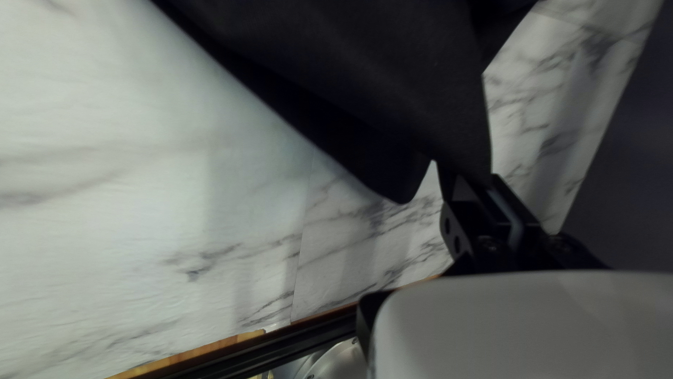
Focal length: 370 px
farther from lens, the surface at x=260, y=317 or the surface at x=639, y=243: The surface at x=639, y=243
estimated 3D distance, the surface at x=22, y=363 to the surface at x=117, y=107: 6 inches
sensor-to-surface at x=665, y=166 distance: 19 inches
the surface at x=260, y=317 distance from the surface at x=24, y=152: 7 inches
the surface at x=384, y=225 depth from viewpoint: 13 inches
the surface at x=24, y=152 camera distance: 7 inches
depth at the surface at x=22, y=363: 8 inches
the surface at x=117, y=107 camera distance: 7 inches
